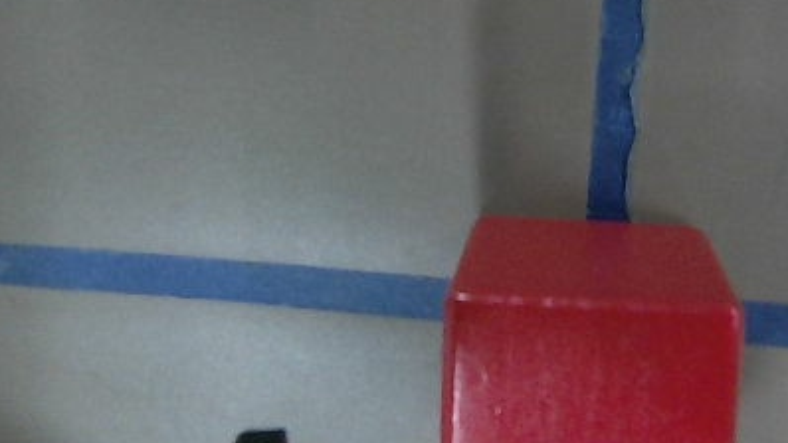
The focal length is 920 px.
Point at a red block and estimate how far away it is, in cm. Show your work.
Location: (594, 331)
Opposite edges: (444, 389), (734, 404)
Apparent span = sqrt((734 - 444)^2 + (404 - 389)^2) = 290 px
Real span: about 4.9 cm
Distance from the camera = focal length * real span / apparent span = 920 * 4.9 / 290 = 15.5 cm
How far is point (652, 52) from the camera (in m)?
0.19
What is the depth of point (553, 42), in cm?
19.1
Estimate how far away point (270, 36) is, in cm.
19.6
